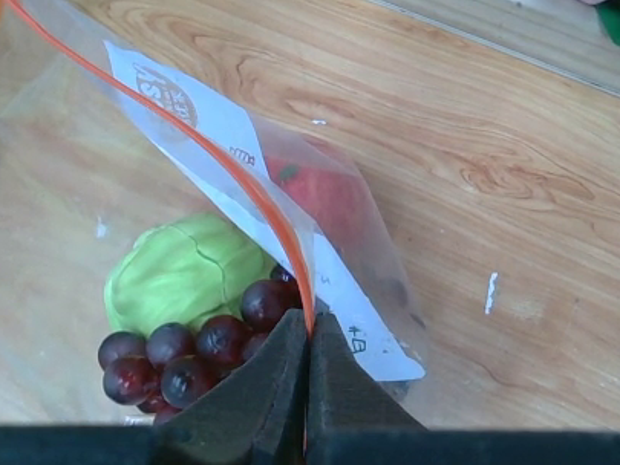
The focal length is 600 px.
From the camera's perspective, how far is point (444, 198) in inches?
14.72

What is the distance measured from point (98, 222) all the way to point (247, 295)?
20.0cm

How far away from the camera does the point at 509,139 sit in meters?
0.378

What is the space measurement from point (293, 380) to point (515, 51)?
348 mm

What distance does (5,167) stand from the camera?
41.7 centimetres

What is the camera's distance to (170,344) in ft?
0.782

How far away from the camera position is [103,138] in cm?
41.4

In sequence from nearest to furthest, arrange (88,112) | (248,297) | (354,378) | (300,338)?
(354,378) → (300,338) → (248,297) → (88,112)

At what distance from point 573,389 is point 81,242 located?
0.319 meters

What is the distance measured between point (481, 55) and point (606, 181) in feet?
0.380

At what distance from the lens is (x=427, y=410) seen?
1.124 feet

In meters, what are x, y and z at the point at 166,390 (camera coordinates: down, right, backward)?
(0.060, -0.054, -0.226)

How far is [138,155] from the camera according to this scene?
407 mm

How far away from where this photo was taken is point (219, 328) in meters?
0.233

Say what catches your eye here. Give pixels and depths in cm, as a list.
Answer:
- green cabbage (181, 273): 25.7 cm

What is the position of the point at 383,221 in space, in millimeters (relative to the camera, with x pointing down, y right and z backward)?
(-7, 47, -377)

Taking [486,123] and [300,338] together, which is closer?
[300,338]

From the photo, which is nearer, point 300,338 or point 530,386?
point 300,338
